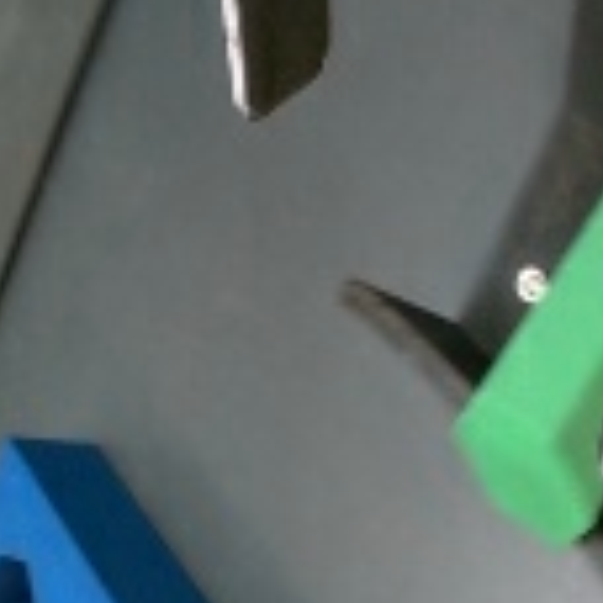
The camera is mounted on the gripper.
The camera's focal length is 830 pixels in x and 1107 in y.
How far is the spot at (505, 457) from where the picture was taken? Maybe 202mm.
Estimate depth: the spot at (547, 489). That's 195mm.
Would you say the spot at (335, 309) is behind the spot at (595, 526), depth-wise, from the camera's view? yep
Tell me the distance from the viewpoint to the spot at (293, 256). Close to 362mm.
